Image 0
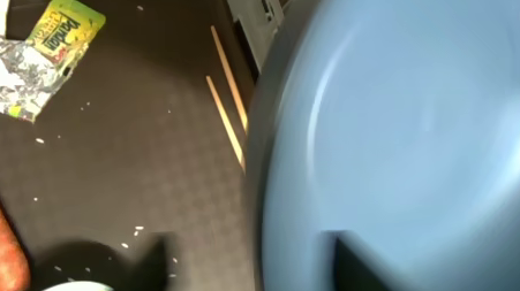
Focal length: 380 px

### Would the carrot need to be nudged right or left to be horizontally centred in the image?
Right

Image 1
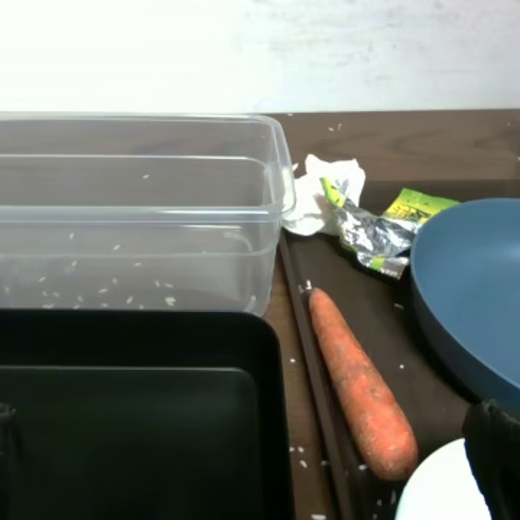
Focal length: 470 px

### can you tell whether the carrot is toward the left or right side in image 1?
Right

